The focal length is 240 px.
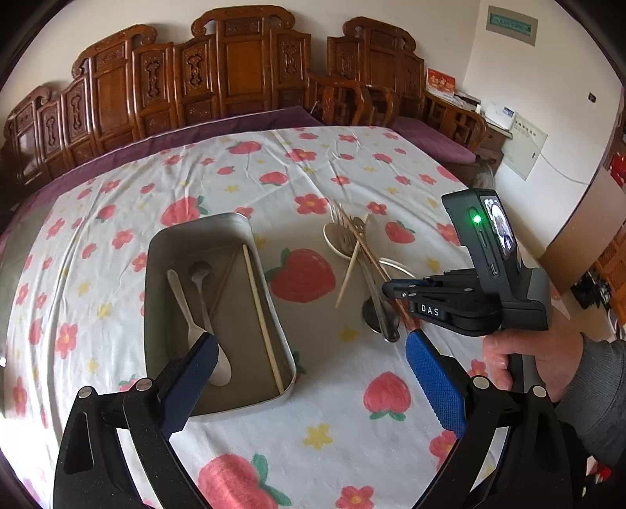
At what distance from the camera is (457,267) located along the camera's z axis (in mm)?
316

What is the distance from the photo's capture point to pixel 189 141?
2.513 feet

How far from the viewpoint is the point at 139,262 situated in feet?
0.893

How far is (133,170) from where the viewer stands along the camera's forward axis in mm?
429

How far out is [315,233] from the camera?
331 mm

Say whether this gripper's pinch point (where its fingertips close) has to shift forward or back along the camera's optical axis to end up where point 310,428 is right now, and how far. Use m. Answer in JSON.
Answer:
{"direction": "forward", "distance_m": 0.050}

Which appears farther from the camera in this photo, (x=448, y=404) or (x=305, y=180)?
(x=305, y=180)

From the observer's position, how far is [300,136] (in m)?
0.550

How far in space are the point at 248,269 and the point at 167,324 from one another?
4.51 inches

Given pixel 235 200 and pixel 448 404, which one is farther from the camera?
pixel 235 200

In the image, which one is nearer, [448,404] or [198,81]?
[448,404]

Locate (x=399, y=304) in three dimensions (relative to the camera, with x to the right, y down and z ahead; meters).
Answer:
(0.100, 0.044, 0.263)

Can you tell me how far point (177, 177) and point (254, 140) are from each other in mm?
219

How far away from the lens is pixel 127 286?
248mm

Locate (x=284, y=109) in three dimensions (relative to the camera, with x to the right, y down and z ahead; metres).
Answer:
(-0.144, -0.789, 1.023)

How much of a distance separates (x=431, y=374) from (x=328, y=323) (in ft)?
0.558

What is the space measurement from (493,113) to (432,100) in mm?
559

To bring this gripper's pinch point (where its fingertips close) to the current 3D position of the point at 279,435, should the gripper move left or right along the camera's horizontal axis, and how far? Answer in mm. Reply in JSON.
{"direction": "left", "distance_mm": 29}

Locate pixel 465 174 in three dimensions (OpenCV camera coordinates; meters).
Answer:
(0.813, -0.490, 1.032)

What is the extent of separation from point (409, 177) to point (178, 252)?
0.463m

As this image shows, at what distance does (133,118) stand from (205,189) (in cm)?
98.9

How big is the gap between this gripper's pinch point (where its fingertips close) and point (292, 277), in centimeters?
15.5

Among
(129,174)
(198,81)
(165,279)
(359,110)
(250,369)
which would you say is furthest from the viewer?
(198,81)

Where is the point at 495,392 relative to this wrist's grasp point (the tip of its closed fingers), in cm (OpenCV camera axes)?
(6.2, 0.8, -7.5)

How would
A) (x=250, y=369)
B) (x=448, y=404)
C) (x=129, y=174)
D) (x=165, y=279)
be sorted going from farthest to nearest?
(x=129, y=174) → (x=165, y=279) → (x=250, y=369) → (x=448, y=404)

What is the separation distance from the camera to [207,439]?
16.0 cm

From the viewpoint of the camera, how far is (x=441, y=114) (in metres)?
1.122
